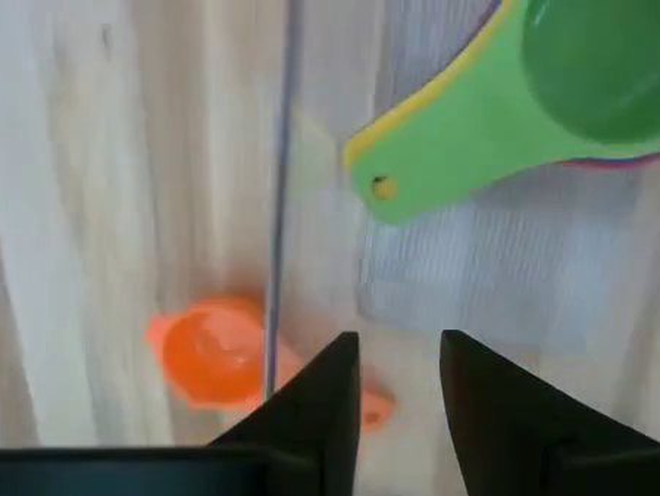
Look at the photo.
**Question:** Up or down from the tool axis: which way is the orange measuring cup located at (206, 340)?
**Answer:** Down

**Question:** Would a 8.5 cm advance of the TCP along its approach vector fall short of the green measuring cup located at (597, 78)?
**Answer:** No

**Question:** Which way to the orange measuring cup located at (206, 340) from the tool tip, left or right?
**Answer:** Left

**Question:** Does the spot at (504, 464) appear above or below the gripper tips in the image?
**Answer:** Below

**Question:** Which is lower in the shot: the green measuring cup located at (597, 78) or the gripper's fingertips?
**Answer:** The gripper's fingertips

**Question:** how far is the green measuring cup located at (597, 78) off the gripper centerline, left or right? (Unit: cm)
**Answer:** Right by 6.0 cm

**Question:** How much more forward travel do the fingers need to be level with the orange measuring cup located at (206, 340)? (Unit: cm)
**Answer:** About 11.6 cm

